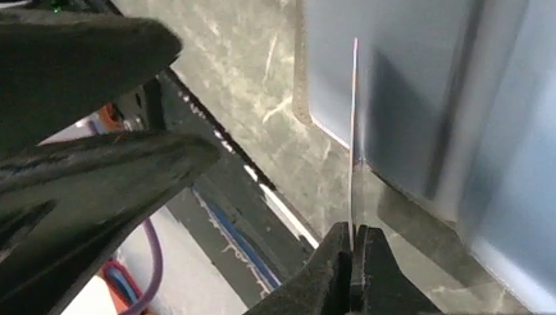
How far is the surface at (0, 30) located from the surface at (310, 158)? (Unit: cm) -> Roughly 12.5 centimetres.
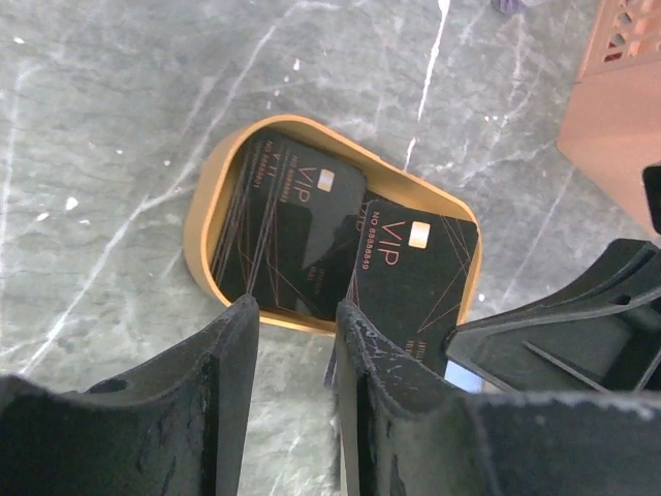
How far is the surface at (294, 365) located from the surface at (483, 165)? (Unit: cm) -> Roughly 21.8 centimetres.
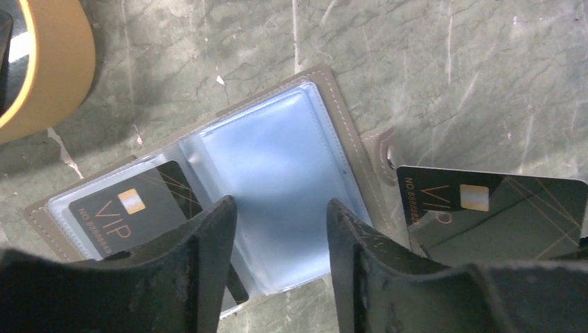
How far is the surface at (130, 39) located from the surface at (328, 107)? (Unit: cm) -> Roughly 9.7 centimetres.
